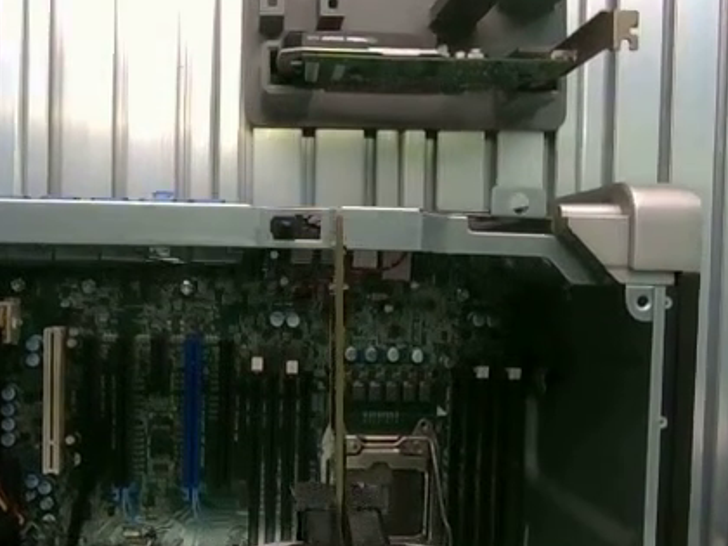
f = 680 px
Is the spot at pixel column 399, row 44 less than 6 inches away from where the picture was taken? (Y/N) N.
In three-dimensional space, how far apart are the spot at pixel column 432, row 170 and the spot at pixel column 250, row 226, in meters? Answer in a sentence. The spot at pixel column 432, row 170 and the spot at pixel column 250, row 226 sit about 0.214 meters from each other.
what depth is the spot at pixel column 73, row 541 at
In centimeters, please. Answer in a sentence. Measured from the camera, the spot at pixel column 73, row 541 is 38.9 centimeters away.
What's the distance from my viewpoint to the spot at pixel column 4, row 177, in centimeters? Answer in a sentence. The camera sees the spot at pixel column 4, row 177 at a depth of 40.4 centimeters.
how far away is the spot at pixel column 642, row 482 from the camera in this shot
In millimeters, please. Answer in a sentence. The distance between the lens and the spot at pixel column 642, row 482 is 298 millimeters.
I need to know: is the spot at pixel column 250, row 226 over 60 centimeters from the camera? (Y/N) N.
